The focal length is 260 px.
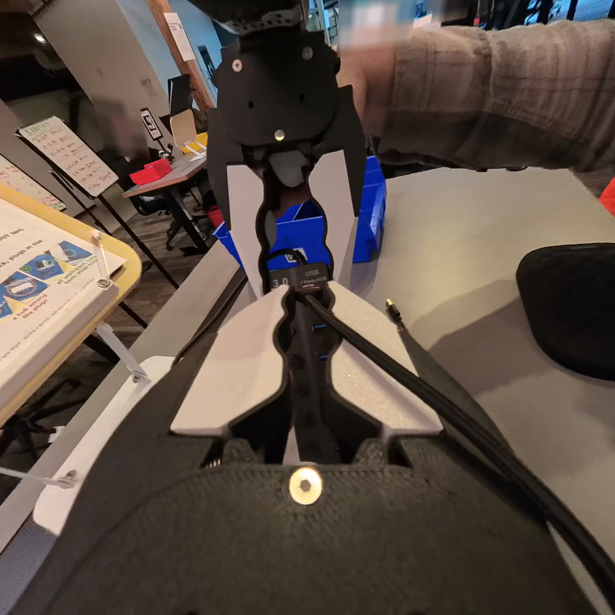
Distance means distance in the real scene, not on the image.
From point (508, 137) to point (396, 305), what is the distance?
207 mm

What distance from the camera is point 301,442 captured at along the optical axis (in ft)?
0.61

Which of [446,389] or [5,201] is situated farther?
[5,201]

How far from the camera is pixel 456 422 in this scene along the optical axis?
0.06 metres

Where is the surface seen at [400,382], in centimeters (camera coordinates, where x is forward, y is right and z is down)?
(7.2, 2.6, 2.1)

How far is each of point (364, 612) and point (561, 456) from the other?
0.888 feet

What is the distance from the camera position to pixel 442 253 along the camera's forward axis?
40.6 centimetres

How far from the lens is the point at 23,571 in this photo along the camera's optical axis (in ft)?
0.89

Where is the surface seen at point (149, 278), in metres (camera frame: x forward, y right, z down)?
(2.637, -1.619, -0.296)

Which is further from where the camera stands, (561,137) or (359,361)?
(561,137)

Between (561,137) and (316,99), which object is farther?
(561,137)

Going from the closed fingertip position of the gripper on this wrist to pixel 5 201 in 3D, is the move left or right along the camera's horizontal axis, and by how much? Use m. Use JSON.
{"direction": "left", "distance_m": 0.340}

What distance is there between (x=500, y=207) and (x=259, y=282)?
47.1 cm

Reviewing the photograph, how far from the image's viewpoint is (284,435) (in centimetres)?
27.9

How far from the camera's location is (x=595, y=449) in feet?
0.67

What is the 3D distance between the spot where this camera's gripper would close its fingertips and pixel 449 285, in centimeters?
29.4

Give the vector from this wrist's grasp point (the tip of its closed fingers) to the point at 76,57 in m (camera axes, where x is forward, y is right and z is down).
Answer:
(4.715, -4.345, -4.702)

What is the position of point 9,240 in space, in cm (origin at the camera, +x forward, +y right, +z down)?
(27.1, -31.2, -7.1)

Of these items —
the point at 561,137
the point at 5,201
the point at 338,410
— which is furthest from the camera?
the point at 5,201

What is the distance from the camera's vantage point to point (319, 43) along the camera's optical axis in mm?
142

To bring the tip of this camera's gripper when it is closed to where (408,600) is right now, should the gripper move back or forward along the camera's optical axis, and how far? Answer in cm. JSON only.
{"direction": "back", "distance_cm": 10.5}

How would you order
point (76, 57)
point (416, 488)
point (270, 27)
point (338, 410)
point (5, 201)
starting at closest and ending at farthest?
point (416, 488) → point (338, 410) → point (270, 27) → point (5, 201) → point (76, 57)

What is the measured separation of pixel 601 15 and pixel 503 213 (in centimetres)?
581.7

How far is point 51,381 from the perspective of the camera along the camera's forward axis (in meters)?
1.90

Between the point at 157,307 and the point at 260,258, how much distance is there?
7.719 ft

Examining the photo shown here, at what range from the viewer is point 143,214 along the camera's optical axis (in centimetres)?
281.5

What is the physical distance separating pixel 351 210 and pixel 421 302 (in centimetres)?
23.4
